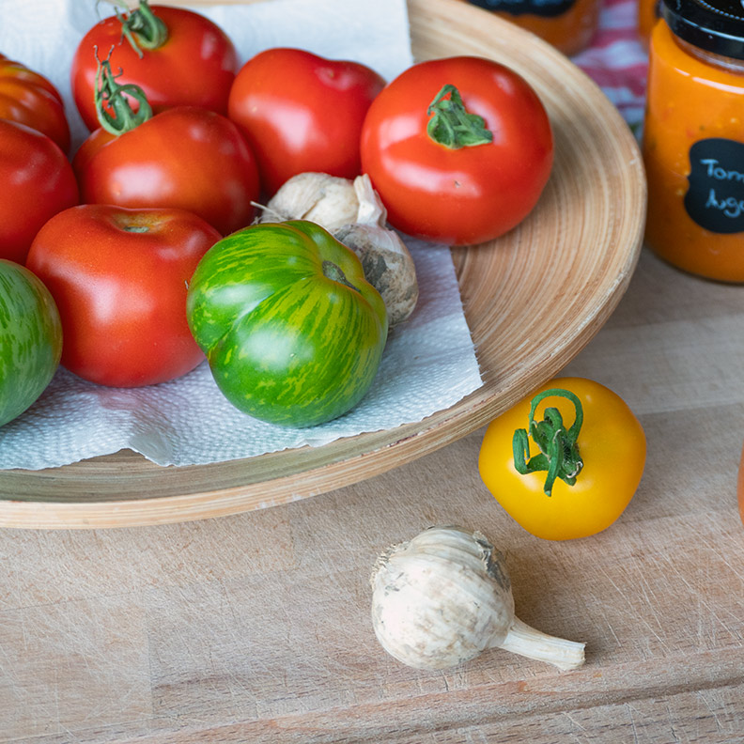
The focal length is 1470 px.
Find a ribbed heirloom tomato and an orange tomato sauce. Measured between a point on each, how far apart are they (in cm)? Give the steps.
Ribbed heirloom tomato: at (123, 289), depth ≈ 51.7 cm
Orange tomato sauce: at (736, 119), depth ≈ 57.5 cm
Gap in the image plane ≈ 23.8 cm
Depth gap = 57.5 − 51.7 = 5.8 cm
Total distance = √(gap in the image plane² + depth gap²) = √(23.8² + 5.8²) = 24.5 cm
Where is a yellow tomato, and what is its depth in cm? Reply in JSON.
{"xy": [592, 452], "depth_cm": 50.6}
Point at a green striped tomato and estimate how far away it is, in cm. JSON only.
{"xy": [286, 321], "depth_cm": 48.1}
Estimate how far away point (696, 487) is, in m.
0.542
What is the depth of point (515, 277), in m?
0.584
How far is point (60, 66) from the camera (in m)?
0.662
